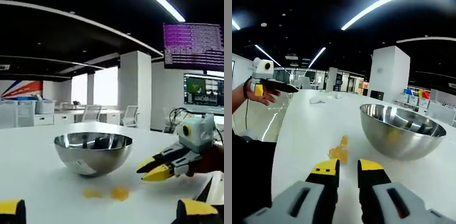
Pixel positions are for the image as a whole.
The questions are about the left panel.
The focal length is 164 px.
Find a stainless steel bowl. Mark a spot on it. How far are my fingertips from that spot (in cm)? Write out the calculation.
Where the fingertips would meet: at (98, 187), depth ≈ 12.4 cm
Stainless steel bowl: at (93, 151), depth ≈ 31.9 cm
Forward = object depth − fingertip depth = 31.9 − 12.4 = 19.5 cm
Right of the fingertips ≈ -1.5 cm
Down from the fingertips ≈ 0.4 cm
Total distance = √(forward² + right² + down²) = √(19.5² + (-1.5)² + 0.4²) = 19.6 cm
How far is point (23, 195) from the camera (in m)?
0.276
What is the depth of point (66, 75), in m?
6.128
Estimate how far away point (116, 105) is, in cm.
548.3
